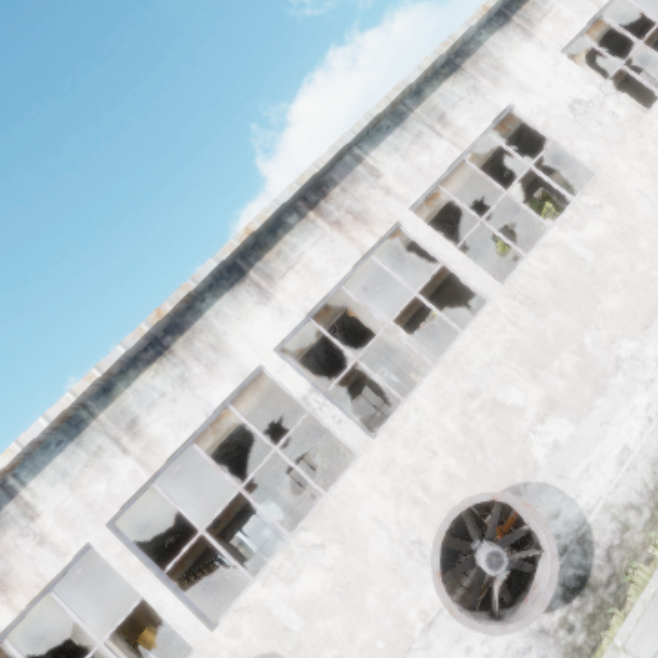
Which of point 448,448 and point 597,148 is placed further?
point 597,148

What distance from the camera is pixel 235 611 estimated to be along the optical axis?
35.7 feet

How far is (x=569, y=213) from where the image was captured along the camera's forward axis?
39.4 ft

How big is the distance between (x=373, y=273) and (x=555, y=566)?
806cm

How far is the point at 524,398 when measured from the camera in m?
11.2

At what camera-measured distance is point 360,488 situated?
11140 millimetres

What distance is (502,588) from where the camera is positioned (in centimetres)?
1077

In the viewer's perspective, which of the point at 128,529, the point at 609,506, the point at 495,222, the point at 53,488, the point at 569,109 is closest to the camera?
the point at 609,506

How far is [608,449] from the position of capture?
35.7 feet

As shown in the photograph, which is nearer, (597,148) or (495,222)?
(597,148)

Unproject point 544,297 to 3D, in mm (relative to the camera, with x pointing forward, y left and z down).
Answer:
(11645, -4551, -679)

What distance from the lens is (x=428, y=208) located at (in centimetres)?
1538

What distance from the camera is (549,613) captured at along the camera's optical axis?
10.4 meters

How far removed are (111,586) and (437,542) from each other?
19681 millimetres

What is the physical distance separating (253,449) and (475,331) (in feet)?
63.9

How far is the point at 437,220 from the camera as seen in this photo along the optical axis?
24736 millimetres

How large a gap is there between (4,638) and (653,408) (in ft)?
40.2

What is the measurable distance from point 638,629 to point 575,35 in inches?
506

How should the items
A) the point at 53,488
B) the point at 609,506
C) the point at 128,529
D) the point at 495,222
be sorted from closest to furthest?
the point at 609,506 → the point at 53,488 → the point at 128,529 → the point at 495,222

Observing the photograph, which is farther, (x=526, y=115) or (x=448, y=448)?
(x=526, y=115)

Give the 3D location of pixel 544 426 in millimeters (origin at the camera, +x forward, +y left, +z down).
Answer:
(11080, -4260, 1894)

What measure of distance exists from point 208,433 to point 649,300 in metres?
10.4

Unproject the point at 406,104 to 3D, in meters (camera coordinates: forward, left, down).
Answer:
(12.90, -1.80, -5.20)
